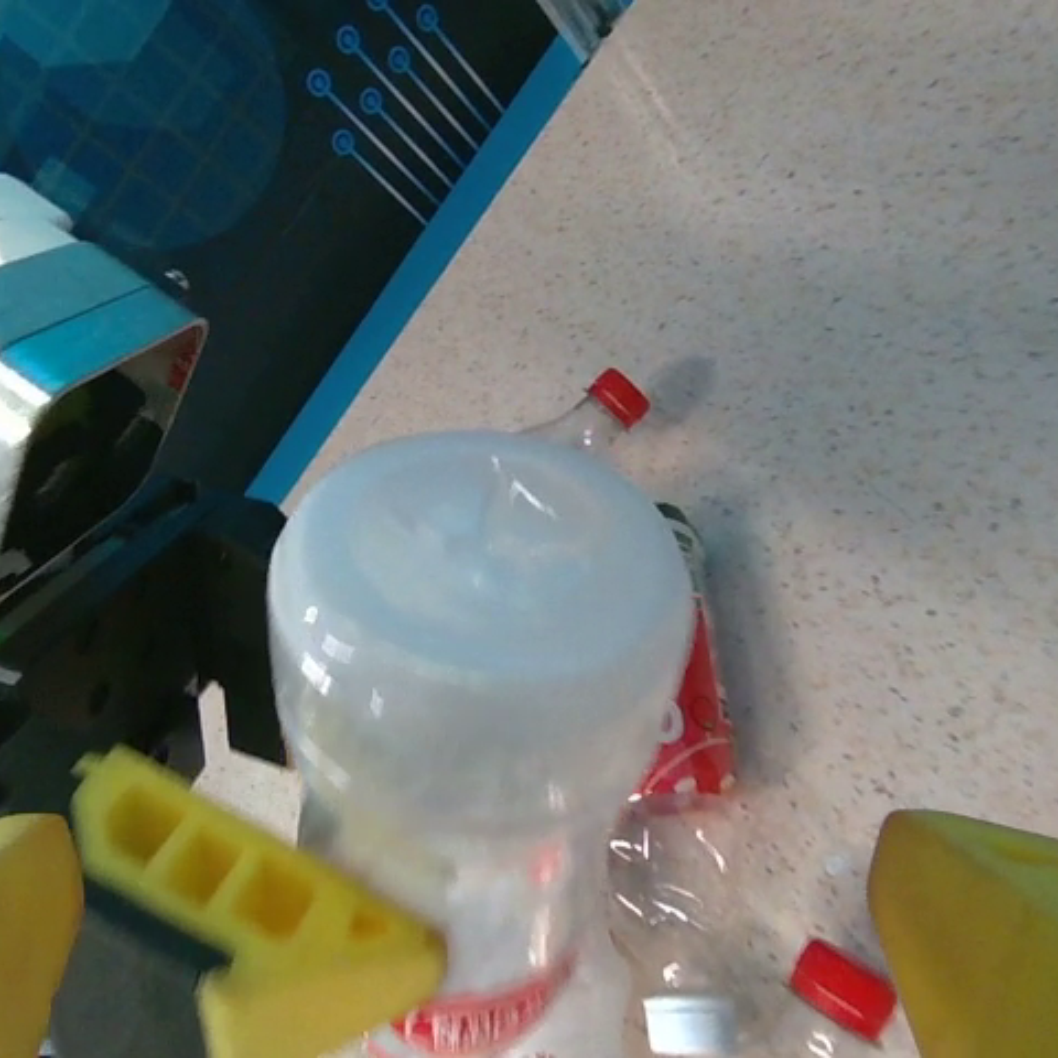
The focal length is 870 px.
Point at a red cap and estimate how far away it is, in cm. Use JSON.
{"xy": [845, 990], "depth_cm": 26.2}
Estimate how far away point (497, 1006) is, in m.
0.147
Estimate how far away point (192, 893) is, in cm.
12.8
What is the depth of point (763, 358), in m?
0.427
